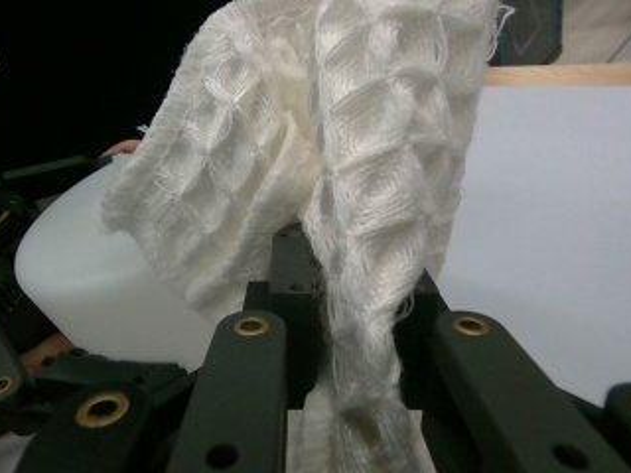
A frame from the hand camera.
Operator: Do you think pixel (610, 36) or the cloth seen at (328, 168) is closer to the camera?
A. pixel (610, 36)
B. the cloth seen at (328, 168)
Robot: B
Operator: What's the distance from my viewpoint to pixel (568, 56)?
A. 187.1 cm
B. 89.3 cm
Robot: A
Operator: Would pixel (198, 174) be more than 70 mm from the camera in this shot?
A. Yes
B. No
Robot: A
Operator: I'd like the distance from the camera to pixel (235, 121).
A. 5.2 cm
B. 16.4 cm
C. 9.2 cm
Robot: C
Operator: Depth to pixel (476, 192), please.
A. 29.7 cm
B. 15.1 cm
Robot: A
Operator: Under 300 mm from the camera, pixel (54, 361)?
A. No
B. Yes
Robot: B
